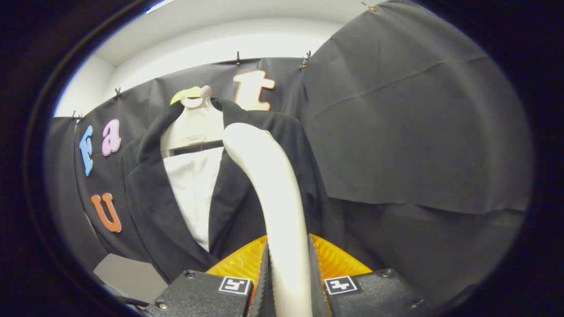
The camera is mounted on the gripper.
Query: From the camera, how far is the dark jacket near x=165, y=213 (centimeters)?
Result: 19.7 centimeters.
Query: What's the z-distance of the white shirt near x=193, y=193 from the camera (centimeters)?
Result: 23.6 centimeters.
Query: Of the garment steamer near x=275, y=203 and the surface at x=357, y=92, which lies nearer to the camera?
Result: The garment steamer near x=275, y=203.
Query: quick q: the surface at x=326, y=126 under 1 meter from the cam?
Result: Yes.
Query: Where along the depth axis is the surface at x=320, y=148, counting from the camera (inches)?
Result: 26.3 inches.
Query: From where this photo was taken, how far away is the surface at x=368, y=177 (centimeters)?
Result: 43.5 centimeters.
